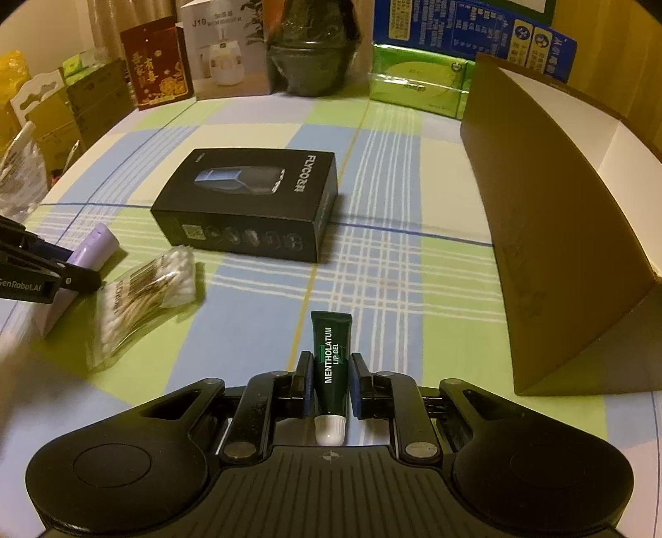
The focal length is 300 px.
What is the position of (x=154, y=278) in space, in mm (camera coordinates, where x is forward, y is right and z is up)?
(180, -114, 6)

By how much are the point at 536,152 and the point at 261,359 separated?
0.22 m

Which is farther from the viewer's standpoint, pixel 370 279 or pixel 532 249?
pixel 370 279

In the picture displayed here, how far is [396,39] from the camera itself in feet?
1.03

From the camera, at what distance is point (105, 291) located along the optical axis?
18.4cm

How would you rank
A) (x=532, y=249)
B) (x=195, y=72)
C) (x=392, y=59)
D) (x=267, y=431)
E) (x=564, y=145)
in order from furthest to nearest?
(x=195, y=72) → (x=392, y=59) → (x=532, y=249) → (x=564, y=145) → (x=267, y=431)

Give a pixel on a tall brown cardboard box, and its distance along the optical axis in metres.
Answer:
(550,232), 0.140 metres

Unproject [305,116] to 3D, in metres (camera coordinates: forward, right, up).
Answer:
(0.365, -0.031, 0.225)

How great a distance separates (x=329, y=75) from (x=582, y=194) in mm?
395

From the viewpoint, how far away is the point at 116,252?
0.23 m

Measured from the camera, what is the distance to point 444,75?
0.33m

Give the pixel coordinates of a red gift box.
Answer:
(157, 62)

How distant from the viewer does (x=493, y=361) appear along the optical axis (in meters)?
0.17

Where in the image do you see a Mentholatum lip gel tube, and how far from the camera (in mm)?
(331,360), 134 mm

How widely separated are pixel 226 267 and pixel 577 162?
0.23m

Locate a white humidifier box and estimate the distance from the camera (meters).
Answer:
[226, 50], 0.352 meters

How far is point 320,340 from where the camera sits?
0.459 ft

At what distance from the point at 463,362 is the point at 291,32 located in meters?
0.44

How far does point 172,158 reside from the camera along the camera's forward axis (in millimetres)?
313

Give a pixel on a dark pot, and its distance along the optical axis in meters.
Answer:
[310,58], 0.343 meters

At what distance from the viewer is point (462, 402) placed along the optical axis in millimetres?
74

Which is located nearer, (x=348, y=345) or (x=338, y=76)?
(x=348, y=345)

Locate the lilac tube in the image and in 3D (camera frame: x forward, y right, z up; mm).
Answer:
(93, 246), at (197, -190, 32)
